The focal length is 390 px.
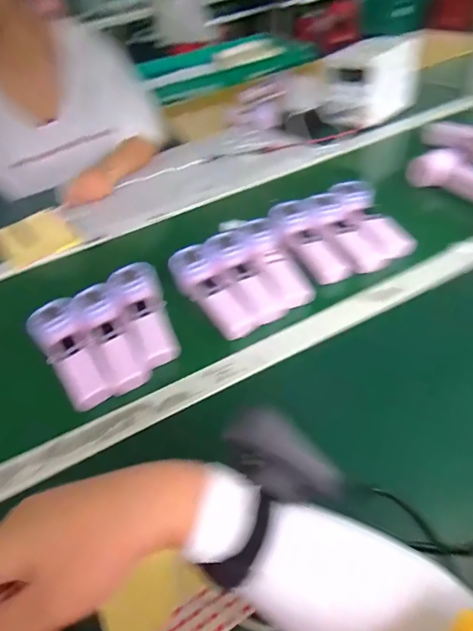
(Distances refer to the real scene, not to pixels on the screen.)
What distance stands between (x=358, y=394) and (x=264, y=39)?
184.9 cm

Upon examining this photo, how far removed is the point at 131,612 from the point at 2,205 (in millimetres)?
1002

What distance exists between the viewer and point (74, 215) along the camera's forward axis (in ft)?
2.70

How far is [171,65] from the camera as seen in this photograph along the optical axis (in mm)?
1640

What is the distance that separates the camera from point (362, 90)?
0.91 metres

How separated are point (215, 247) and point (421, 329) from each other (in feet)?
0.98

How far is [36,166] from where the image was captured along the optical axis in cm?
100.1

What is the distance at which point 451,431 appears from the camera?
424 millimetres

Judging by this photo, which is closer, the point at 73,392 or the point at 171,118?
the point at 73,392

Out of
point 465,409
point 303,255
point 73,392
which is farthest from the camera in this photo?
point 303,255

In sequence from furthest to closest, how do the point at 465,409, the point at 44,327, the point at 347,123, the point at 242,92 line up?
the point at 242,92 > the point at 347,123 > the point at 44,327 > the point at 465,409

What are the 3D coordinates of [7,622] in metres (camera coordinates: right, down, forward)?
(-0.106, 0.142, 0.180)

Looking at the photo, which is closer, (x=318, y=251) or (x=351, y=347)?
(x=351, y=347)

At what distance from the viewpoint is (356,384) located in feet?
1.50

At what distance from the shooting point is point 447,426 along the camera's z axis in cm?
42.7

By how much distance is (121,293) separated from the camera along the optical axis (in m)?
0.54

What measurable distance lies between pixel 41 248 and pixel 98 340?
35.7 cm

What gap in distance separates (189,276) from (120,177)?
46.9cm

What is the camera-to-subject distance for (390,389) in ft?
1.49

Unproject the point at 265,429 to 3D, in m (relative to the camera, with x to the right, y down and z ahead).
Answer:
(0.019, 0.075, 0.256)

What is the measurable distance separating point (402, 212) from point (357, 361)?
0.46 metres

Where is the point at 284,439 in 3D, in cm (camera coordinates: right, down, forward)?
(3.3, 8.3, 26.1)
